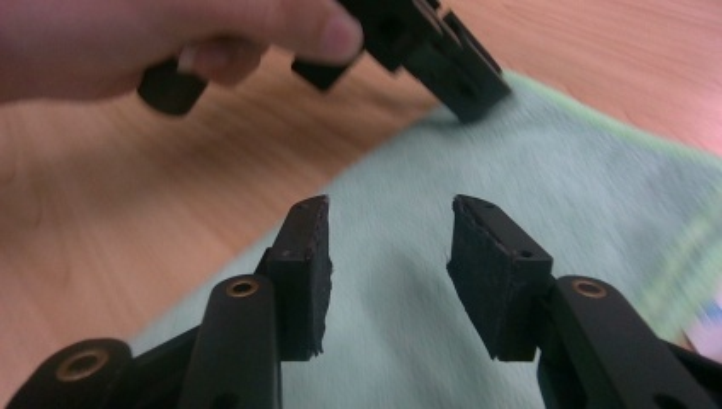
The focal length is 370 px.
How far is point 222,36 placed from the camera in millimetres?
133

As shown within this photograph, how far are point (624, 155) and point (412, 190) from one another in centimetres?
9.0

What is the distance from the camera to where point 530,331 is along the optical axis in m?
0.074

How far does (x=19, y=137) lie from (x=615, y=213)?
0.977ft

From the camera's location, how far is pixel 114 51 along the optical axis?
0.122 m

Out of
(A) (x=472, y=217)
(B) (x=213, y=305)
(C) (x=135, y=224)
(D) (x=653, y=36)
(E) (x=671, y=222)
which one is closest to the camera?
(B) (x=213, y=305)

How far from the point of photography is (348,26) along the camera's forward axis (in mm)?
117

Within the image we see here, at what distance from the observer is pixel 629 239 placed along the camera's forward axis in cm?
13.6

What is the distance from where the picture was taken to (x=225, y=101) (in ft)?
0.686

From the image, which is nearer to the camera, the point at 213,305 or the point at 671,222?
the point at 213,305

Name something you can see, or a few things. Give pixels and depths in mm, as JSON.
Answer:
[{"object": "cloth", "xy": [545, 222], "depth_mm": 143}]

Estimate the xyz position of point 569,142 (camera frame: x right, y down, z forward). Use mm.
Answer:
(93, -27, 164)

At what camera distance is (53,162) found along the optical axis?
191 millimetres

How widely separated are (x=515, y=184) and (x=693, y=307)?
0.071 metres

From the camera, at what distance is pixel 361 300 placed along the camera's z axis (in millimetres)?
136

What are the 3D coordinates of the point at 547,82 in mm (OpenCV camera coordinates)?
(101, -66, 199)

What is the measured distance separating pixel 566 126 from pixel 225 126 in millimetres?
168

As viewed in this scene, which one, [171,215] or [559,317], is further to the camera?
[171,215]
